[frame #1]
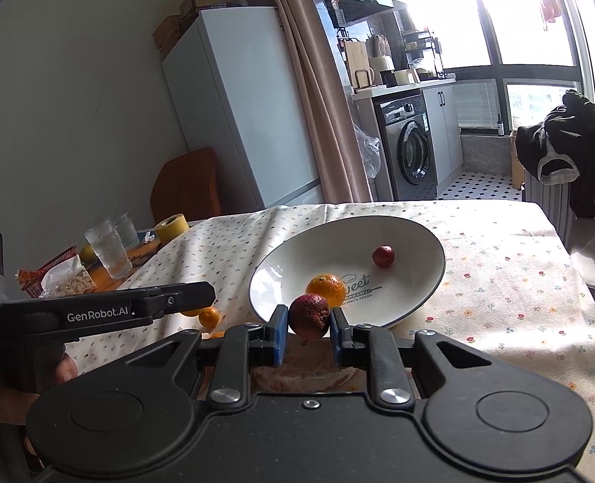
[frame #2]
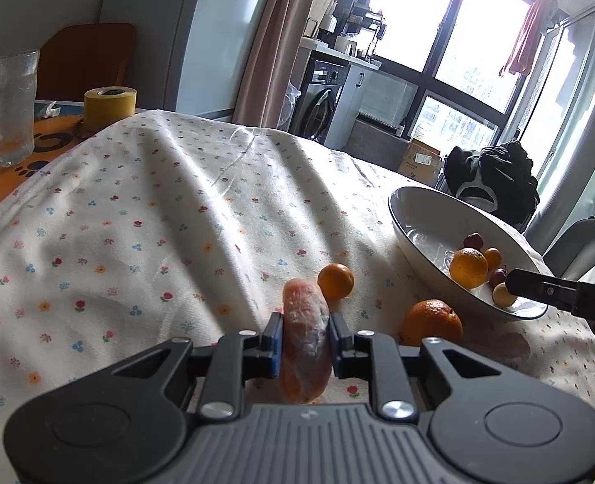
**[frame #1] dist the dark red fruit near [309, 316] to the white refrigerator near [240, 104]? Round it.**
~104 centimetres.

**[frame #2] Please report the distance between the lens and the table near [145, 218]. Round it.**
~22 centimetres.

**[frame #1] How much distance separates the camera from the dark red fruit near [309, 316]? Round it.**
~13 centimetres.

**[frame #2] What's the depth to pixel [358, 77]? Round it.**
~211 centimetres.

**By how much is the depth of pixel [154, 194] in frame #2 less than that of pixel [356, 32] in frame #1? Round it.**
169 centimetres.

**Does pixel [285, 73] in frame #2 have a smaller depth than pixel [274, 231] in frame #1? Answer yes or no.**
No.

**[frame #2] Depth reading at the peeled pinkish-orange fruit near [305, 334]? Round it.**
~12 centimetres.

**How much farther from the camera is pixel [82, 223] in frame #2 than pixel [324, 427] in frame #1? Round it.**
15 centimetres.

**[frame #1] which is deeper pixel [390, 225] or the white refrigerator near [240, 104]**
The white refrigerator near [240, 104].

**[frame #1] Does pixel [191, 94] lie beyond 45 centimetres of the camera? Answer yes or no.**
Yes.

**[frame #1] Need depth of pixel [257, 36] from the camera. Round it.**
~95 centimetres.

